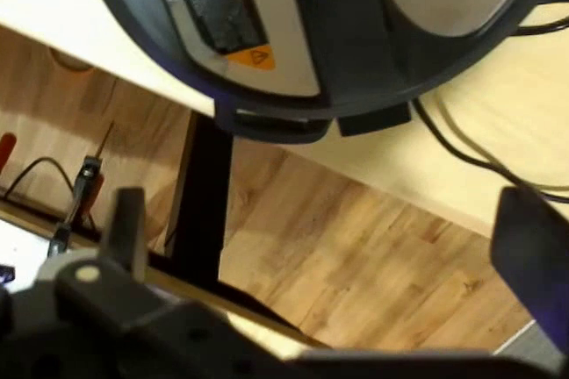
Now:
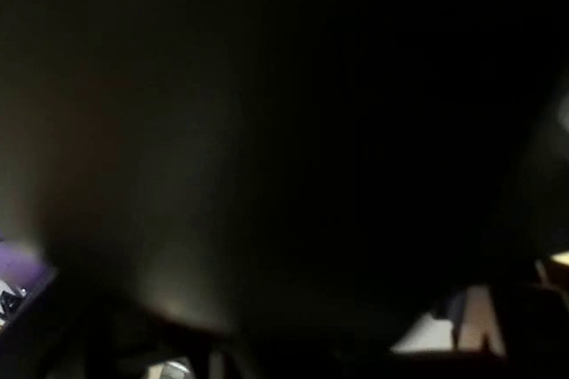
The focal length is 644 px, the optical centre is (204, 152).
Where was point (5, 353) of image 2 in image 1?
on the gripper
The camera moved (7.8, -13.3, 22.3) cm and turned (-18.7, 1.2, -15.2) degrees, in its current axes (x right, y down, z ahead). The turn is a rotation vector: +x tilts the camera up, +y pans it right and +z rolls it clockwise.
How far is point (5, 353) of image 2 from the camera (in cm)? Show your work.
In image 1: it moves with the camera, so can't triangulate
Depth ≈ 9.4 cm
